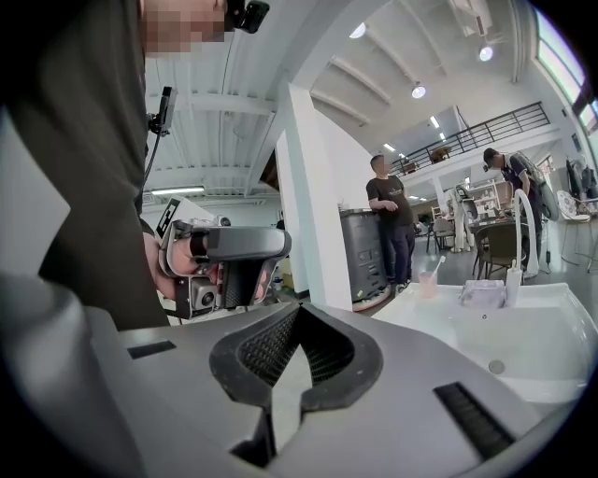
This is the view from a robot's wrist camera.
Distance of the cup at pixel (x=427, y=285) from the lens?
~0.44 m

What's the depth of the surface at (x=179, y=308) in this frame?
~0.12 m

Is it the surface at (x=170, y=202) or the surface at (x=405, y=260) that's closer to the camera?
the surface at (x=170, y=202)

I'd like to know which is nearer the camera: the surface at (x=377, y=268) or the surface at (x=384, y=122).
the surface at (x=377, y=268)

The cup at pixel (x=427, y=285) is how far from the surface at (x=384, y=122)?
~7.32 m

